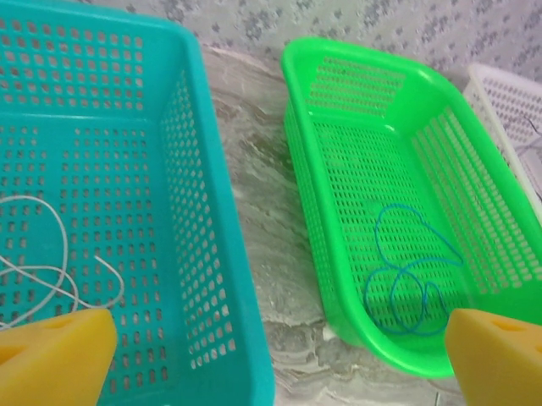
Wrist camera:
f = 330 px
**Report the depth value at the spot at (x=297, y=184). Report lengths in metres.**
0.380 m

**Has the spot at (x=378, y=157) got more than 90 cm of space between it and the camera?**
no

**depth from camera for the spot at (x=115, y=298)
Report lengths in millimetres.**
265 mm

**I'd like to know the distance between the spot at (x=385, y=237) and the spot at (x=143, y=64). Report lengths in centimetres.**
32.4 cm

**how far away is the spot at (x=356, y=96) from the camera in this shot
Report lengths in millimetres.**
466 mm

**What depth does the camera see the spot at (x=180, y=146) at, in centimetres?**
30.2 cm

